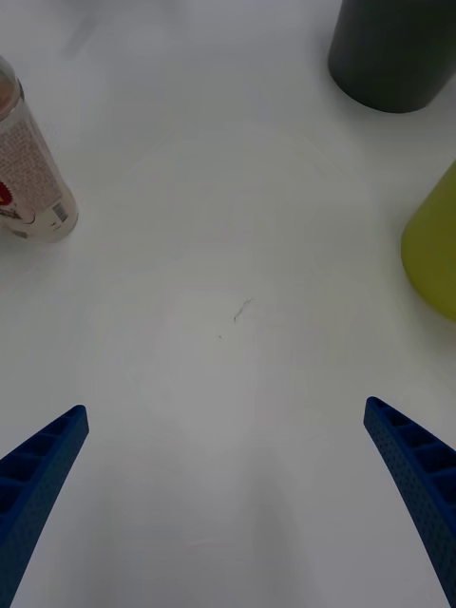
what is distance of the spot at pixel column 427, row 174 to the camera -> 45.1 centimeters.
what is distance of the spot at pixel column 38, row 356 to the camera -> 30.9 centimeters.
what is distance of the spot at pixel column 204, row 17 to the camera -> 50.1 centimeters.
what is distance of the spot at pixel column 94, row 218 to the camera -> 36.6 centimeters.
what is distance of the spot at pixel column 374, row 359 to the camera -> 35.7 centimeters.
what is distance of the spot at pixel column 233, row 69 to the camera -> 47.2 centimeters.
